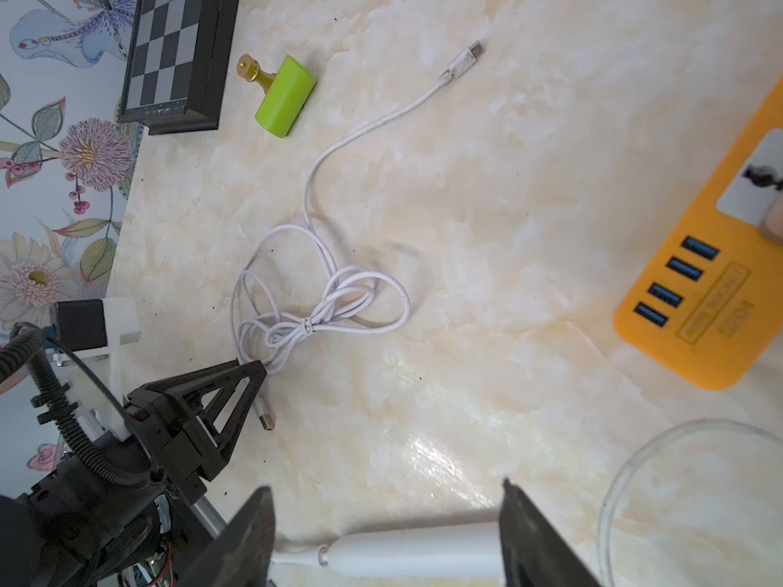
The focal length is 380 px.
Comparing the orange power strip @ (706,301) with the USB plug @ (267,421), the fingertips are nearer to the orange power strip.
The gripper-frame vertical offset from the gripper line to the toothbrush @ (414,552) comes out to 14.4 cm down.
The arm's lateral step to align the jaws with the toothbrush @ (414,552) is 1.6 cm to the right.
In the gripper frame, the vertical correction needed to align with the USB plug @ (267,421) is 14.8 cm down.
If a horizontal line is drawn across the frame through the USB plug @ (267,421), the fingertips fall below it.
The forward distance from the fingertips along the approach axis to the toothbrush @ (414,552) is 7.9 cm.
